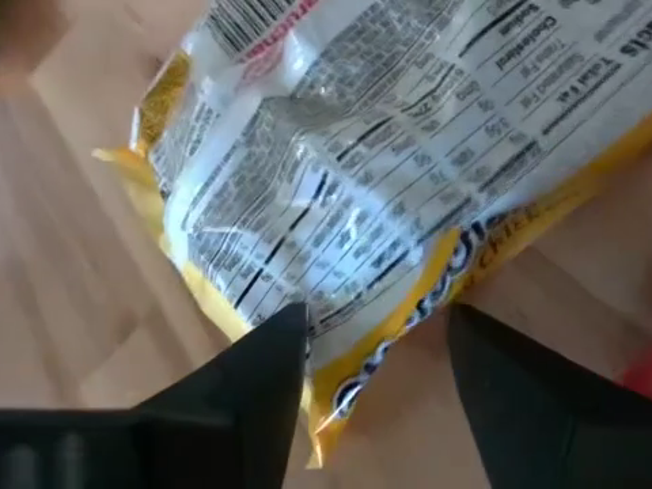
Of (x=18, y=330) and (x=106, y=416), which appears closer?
(x=106, y=416)

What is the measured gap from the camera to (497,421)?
7.9cm

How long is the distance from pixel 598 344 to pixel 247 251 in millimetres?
87

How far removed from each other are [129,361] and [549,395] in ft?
0.422

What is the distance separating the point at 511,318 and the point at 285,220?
60 millimetres

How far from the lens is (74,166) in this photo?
0.588 ft

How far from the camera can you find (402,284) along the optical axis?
0.098 m

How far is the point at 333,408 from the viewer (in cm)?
10.2

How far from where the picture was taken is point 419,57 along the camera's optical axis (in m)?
0.115

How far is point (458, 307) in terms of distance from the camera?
0.103 meters

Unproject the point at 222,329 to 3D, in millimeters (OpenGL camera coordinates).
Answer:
(-29, -24, -125)

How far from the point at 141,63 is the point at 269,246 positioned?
0.363ft

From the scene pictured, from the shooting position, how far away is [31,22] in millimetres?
214

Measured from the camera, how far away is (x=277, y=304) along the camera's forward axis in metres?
0.112

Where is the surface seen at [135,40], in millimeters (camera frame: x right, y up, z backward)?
(-77, 83, -181)

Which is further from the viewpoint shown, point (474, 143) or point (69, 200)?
point (69, 200)

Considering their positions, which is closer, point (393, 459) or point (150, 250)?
point (393, 459)

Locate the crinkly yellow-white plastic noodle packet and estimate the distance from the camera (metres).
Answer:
(423, 162), 0.104 metres
